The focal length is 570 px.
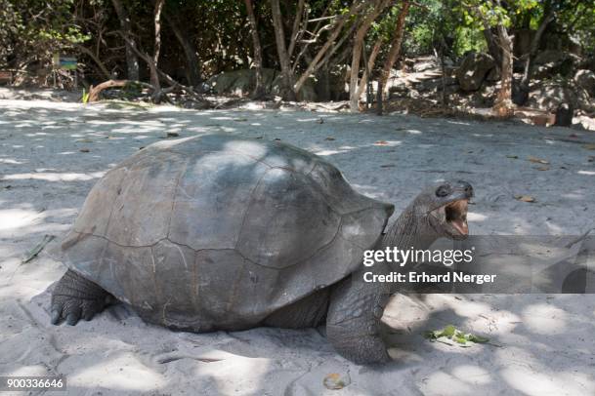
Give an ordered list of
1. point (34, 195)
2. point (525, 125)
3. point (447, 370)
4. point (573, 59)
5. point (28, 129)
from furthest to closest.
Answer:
point (573, 59) → point (525, 125) → point (28, 129) → point (34, 195) → point (447, 370)

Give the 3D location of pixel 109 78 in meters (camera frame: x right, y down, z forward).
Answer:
(-5.01, -3.19, 15.16)

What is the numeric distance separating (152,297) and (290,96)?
37.0ft

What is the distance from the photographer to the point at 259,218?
2451mm

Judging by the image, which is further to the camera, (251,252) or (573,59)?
(573,59)

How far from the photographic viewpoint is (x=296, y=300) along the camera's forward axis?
237 cm

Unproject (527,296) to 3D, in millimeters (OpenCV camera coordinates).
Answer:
(1196, 512, 2958)

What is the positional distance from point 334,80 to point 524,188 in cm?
1256

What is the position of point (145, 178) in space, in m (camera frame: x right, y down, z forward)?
(-0.71, -0.09, 2.64)

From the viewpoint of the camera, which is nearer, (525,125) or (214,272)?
(214,272)

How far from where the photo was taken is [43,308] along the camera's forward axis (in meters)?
2.71

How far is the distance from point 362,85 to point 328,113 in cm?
198

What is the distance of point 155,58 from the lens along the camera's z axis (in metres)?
14.6

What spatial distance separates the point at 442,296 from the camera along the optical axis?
3013 millimetres

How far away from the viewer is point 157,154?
277 cm

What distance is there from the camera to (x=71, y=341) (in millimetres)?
2434

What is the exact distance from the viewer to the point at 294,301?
2.37 meters

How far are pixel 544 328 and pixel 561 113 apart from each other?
29.1ft

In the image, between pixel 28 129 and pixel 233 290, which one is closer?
pixel 233 290

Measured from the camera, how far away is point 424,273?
305 cm

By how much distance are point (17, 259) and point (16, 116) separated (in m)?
6.18

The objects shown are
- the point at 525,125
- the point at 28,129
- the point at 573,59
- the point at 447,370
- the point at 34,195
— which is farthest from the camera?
the point at 573,59

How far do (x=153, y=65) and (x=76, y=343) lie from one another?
39.8 ft
